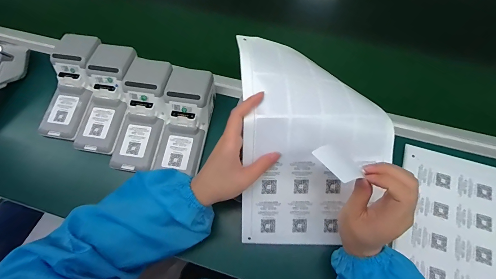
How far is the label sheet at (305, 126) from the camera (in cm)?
39.3
